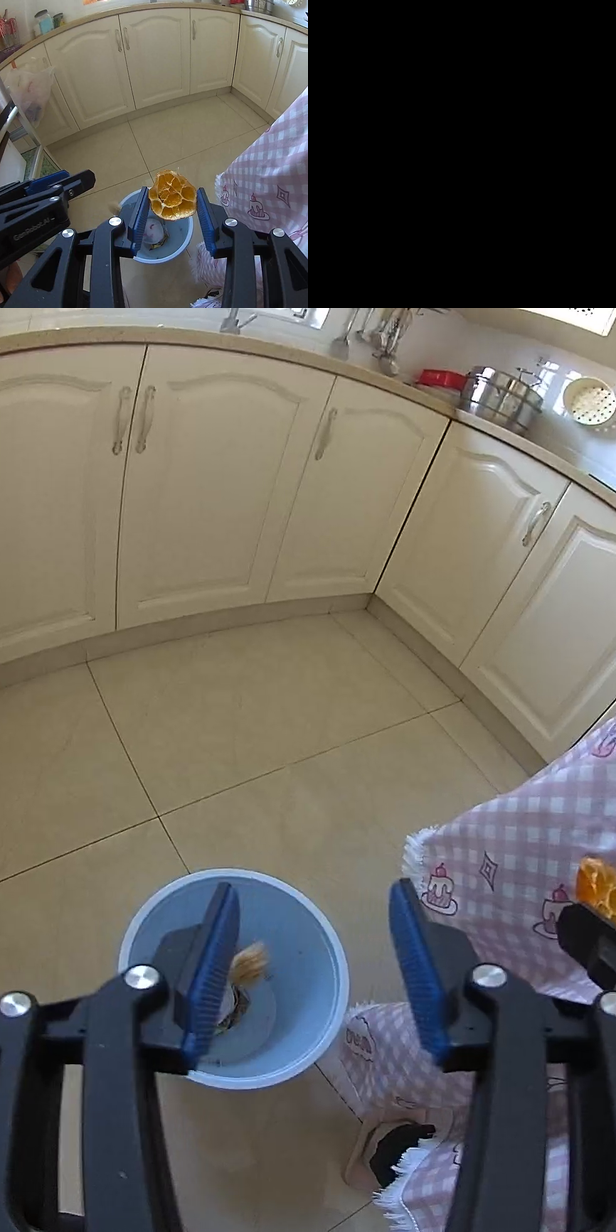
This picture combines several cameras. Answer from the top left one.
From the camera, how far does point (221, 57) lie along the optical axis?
0.979m

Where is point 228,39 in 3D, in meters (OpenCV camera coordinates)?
(0.518, -0.835, 0.868)

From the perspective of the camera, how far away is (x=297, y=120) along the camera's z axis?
0.130 metres

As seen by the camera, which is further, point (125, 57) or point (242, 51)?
point (242, 51)

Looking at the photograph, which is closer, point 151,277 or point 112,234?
point 112,234

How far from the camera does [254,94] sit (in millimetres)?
1003

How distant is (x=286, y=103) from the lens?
0.747 m

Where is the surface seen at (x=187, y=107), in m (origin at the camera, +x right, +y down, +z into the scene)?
(0.253, -0.361, 1.197)

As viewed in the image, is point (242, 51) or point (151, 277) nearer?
point (151, 277)

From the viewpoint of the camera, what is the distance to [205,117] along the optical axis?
1103 mm

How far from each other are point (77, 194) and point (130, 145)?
2.988 feet

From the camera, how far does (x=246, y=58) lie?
91.3 cm

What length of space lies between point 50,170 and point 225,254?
0.828 metres

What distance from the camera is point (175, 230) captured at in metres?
0.605

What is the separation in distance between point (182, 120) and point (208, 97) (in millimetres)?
380

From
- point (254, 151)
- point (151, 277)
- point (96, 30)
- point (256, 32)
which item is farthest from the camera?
point (256, 32)

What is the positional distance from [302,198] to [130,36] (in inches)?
38.36

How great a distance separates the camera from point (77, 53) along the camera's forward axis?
2.262 ft

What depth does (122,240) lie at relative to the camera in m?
0.070

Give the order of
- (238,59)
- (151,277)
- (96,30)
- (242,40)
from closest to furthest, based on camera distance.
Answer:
(151,277), (96,30), (242,40), (238,59)

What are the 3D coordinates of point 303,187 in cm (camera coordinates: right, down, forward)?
(15.2, 3.6, 11.0)

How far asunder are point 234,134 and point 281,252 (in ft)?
3.457

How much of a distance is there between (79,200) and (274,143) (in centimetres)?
90.9
